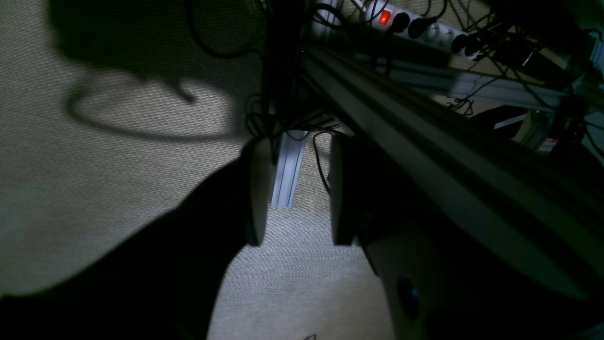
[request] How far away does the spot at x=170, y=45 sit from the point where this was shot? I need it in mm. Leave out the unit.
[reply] 496
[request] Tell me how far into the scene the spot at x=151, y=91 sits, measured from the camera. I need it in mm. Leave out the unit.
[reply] 534
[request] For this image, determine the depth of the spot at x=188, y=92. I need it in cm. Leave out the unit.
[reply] 55
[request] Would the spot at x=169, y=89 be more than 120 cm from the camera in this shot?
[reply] no
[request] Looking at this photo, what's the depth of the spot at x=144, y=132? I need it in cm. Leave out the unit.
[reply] 58
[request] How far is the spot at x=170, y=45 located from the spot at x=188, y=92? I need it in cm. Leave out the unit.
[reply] 9
